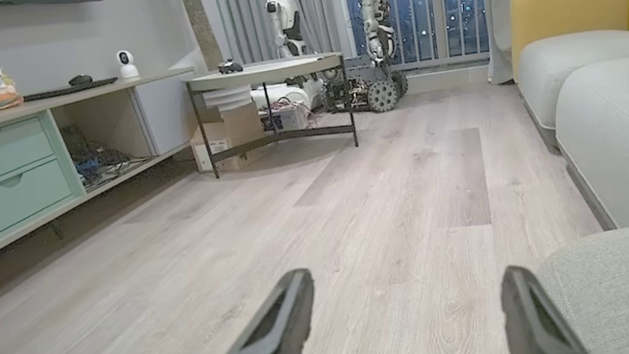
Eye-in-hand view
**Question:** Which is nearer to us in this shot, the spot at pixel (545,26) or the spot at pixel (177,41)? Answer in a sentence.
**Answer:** The spot at pixel (545,26) is closest.

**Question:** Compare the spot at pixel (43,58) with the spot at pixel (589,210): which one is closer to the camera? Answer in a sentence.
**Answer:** The spot at pixel (589,210) is the nearer one.

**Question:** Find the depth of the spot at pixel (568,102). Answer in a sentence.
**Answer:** The depth is 1.38 m.

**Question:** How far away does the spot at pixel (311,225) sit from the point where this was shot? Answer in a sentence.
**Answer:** I'd estimate 1.61 m.

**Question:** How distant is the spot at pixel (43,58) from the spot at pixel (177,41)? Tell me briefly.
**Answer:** Estimated: 0.95 m.

